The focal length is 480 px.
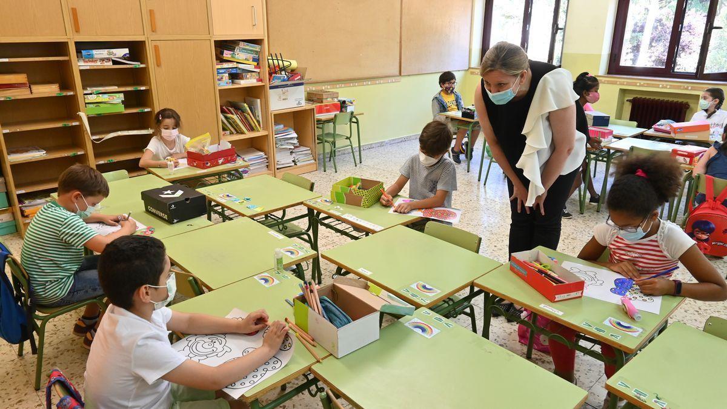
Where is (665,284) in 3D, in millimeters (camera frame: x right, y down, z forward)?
(1207, 320, 1911)

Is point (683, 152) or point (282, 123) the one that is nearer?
point (683, 152)

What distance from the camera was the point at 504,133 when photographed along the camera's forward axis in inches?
102

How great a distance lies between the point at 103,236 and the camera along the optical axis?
7.94ft

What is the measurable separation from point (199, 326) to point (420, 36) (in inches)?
276

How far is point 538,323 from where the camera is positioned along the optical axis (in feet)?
8.20

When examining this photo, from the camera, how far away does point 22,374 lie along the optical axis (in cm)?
260

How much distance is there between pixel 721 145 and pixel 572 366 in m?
2.84

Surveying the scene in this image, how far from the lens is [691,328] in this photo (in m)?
1.76

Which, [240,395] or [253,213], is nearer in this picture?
[240,395]

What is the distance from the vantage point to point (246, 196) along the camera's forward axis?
3.27m

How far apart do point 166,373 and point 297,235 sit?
2068 millimetres

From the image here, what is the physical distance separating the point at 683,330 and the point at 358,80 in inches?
237

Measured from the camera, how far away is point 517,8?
826 centimetres

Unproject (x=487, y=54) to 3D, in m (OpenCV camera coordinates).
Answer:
(0.61, -0.73, 2.33)

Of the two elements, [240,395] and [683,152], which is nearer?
[240,395]

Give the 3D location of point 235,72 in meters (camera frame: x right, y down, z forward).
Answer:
(-1.44, -1.49, 5.39)

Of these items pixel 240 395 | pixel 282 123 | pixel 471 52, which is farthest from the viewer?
pixel 471 52

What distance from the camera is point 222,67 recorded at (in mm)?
5199

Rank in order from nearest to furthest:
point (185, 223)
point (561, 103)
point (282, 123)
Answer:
point (561, 103) → point (185, 223) → point (282, 123)

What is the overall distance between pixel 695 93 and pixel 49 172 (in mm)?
7870

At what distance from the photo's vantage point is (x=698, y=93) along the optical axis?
6.46 m

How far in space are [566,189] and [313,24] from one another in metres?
4.75
